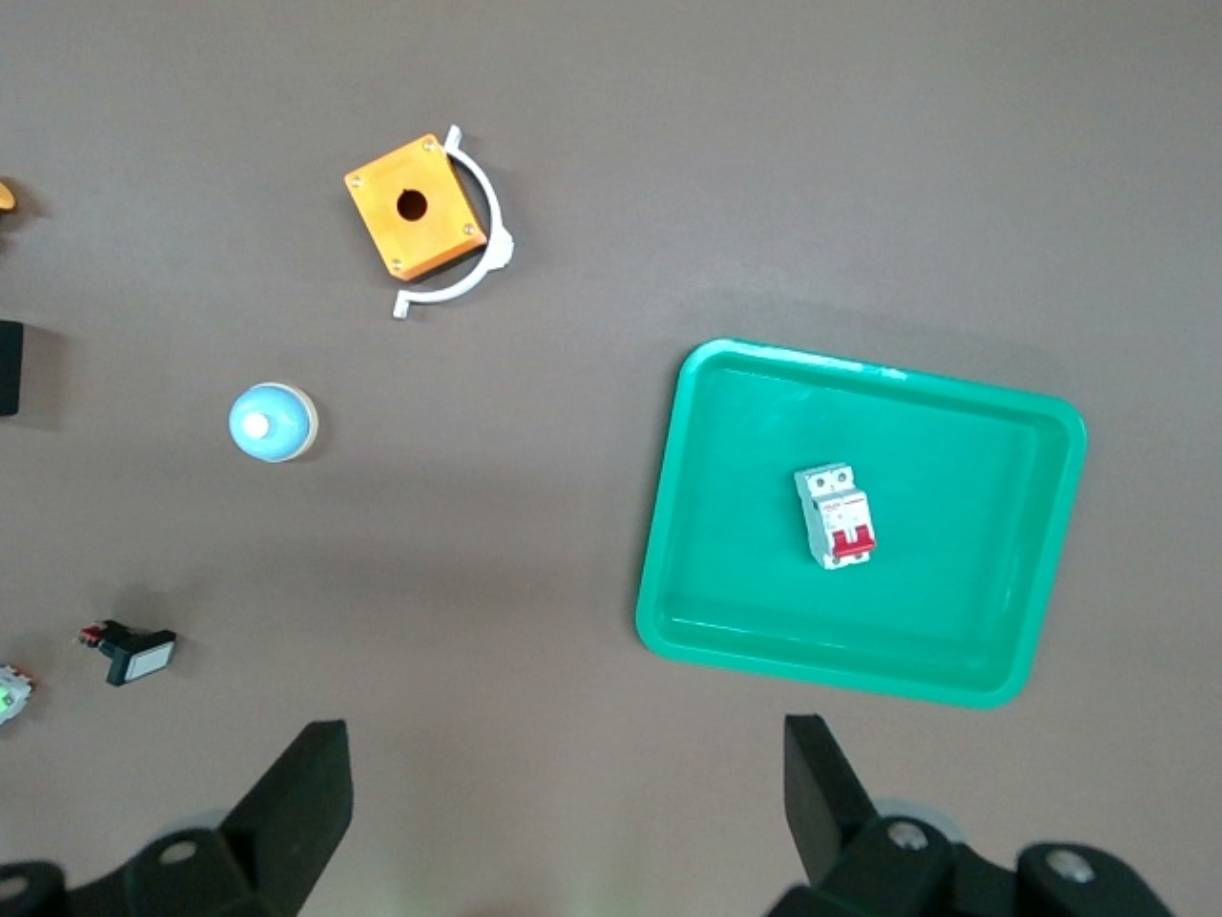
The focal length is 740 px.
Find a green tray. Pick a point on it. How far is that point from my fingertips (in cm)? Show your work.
Where the fingertips would meet: at (566, 730), depth ~ 16.4 cm
Green tray: at (969, 467), depth ~ 61.4 cm
Forward = object depth - fingertip depth = 61.4 - 16.4 = 45.0 cm
Right of the fingertips ~ 30.6 cm
Down from the fingertips ~ -5.5 cm
Straight-line distance = sqrt(forward**2 + right**2 + down**2) = sqrt(45.0**2 + 30.6**2 + (-5.5)**2) = 54.7 cm
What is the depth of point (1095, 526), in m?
0.623
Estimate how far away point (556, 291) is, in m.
0.592
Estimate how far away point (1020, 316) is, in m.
0.599
